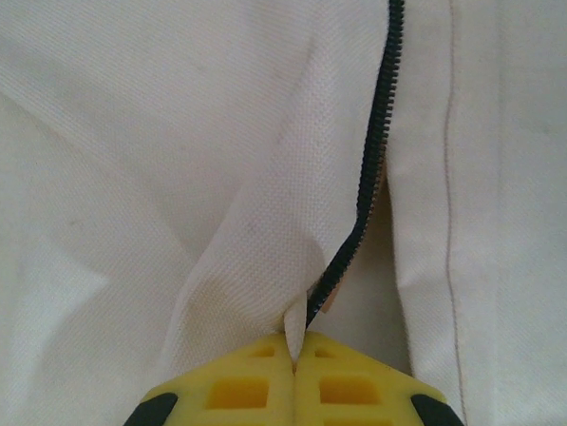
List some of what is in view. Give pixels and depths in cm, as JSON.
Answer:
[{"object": "zipper", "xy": [384, 130], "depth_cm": 10.1}]

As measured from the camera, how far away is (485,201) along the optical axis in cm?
11.2

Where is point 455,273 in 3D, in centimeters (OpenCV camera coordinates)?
(5.0, 1.8, 10.8)

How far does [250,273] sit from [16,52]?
112 mm

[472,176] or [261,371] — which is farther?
[472,176]

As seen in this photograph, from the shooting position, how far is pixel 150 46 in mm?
121

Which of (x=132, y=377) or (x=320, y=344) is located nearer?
(x=320, y=344)

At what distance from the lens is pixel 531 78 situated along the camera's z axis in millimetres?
112

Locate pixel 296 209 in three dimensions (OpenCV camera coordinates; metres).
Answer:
(0.003, -0.001, 0.083)

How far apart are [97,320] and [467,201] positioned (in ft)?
0.41

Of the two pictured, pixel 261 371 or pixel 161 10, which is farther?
pixel 161 10

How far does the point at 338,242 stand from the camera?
8.8 cm

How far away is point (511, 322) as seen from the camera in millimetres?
111

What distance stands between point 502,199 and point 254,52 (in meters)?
0.09

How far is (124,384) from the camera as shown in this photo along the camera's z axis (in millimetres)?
125

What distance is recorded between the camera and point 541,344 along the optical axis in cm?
11.1

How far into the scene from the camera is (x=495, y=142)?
112mm

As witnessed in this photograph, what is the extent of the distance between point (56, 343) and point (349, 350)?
0.335 feet
